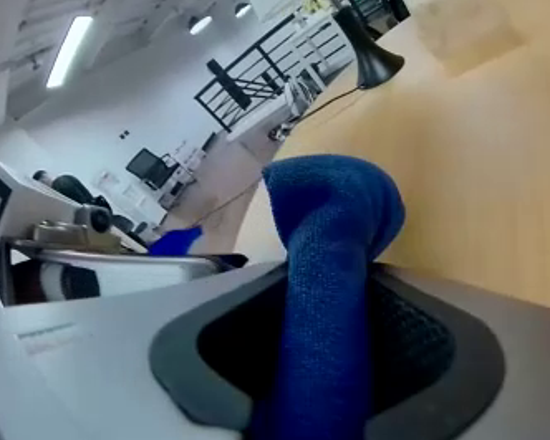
Can you estimate how far the point at (116, 90) is from the point at (390, 280)?
A) 248.9 centimeters
B) 494.5 centimeters
=> B
Distance from the point at (171, 45) to the point at (529, 128)?
A) 265.7 centimeters
B) 525.3 centimeters
=> B
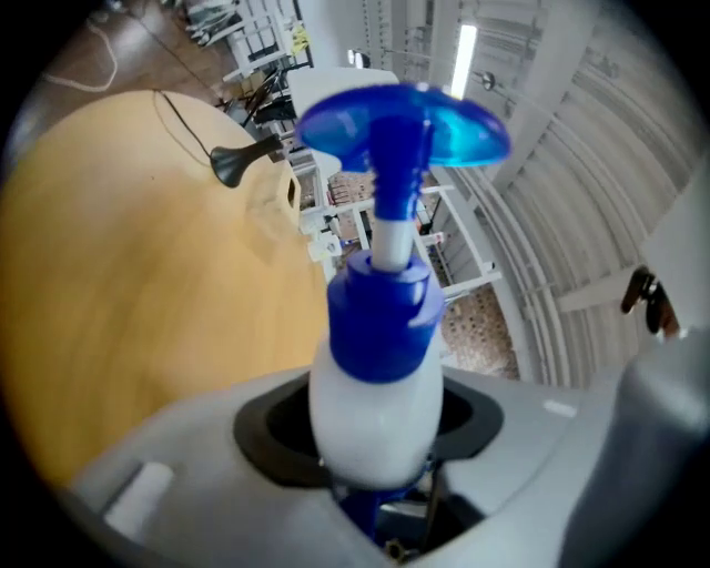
Can you estimate how far the point at (378, 414) is from the point at (443, 211)?
A) 312.9 centimeters
B) 93.8 centimeters
C) 571.5 centimeters
D) 171.4 centimeters
=> D
Distance from the point at (446, 324) to the point at (455, 240)?
A) 175.7 centimeters
B) 82.0 centimeters
=> B
